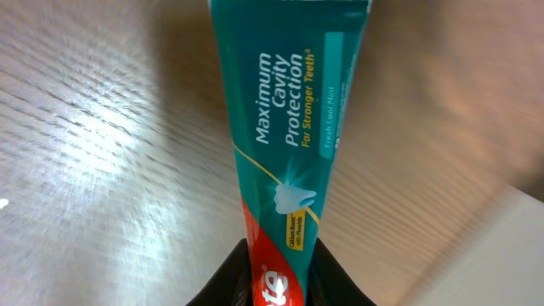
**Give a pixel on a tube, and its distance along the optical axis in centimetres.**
x=289, y=127, 6 centimeters

